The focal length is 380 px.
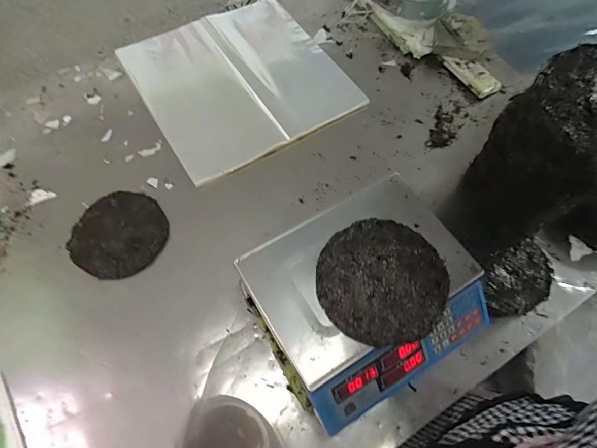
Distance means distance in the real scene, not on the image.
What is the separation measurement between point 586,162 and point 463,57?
30.01 inches

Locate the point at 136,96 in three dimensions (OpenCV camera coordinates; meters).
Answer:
(-0.429, -0.337, 1.016)

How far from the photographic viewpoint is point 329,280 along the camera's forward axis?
57.6 centimetres

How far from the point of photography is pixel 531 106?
57.1 cm

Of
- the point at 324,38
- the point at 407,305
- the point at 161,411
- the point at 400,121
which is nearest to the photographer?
the point at 407,305

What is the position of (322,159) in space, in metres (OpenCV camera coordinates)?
(0.059, -0.159, 0.939)

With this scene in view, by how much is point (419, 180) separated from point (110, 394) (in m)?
0.81

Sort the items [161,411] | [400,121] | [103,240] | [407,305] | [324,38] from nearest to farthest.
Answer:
[407,305]
[161,411]
[103,240]
[400,121]
[324,38]

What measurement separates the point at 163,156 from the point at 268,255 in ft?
1.57

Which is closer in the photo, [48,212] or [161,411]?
[161,411]

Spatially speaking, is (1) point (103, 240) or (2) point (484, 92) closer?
(1) point (103, 240)

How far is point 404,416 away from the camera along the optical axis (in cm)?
68.6

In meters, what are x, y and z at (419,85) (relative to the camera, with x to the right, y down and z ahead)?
(0.360, -0.410, 1.122)

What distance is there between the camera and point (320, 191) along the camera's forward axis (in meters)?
0.91

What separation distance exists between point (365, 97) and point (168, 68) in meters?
0.56

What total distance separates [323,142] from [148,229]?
0.46 metres

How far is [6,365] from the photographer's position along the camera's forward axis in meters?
0.69

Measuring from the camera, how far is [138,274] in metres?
0.78

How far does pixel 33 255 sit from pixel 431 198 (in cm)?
90.3

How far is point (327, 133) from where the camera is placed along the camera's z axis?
96.4 centimetres

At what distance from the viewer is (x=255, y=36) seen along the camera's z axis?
1.19 m

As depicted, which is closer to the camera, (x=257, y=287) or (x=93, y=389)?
(x=257, y=287)

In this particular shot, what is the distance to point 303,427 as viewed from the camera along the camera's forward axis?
0.66 meters
